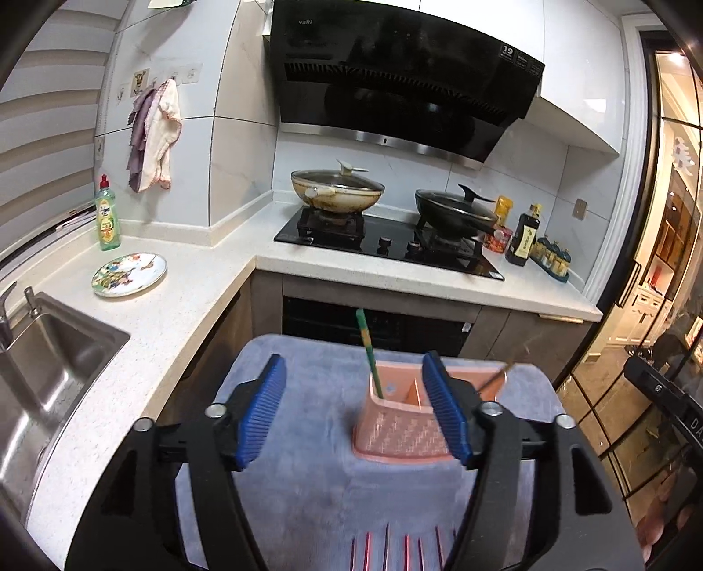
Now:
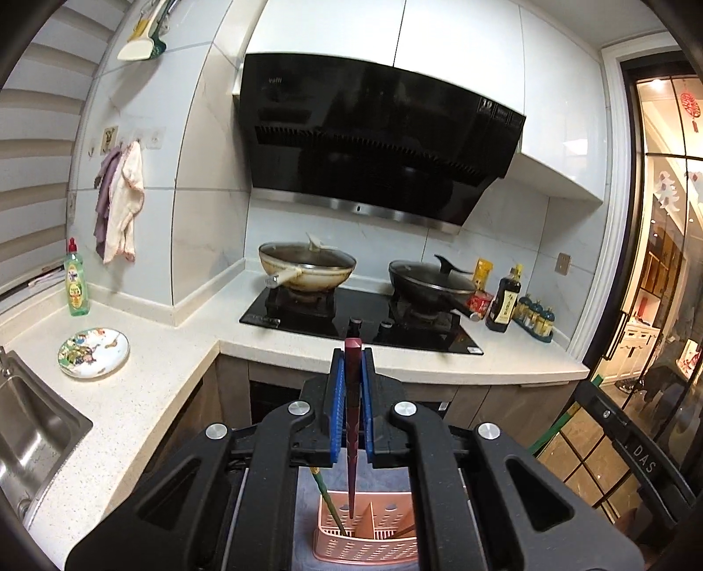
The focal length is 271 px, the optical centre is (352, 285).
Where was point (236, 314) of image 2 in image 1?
[269, 235]
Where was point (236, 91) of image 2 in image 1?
[266, 32]
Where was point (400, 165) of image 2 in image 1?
[425, 101]
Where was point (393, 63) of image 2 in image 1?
[418, 8]
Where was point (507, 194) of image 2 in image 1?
[528, 138]
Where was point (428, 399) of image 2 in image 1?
[452, 318]
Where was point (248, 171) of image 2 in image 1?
[277, 106]
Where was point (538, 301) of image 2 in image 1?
[556, 242]
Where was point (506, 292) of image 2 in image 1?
[526, 227]
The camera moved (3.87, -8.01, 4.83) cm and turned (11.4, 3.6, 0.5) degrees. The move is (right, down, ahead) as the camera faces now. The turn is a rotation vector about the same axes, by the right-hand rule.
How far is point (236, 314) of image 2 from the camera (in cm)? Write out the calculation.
Same point in image 1: (269, 235)
Lens distortion: too large to triangulate
Depth ≈ 75.4 cm
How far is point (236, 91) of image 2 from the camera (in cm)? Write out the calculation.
Same point in image 1: (266, 32)
Lens distortion: too large to triangulate
Depth ≈ 61.3 cm
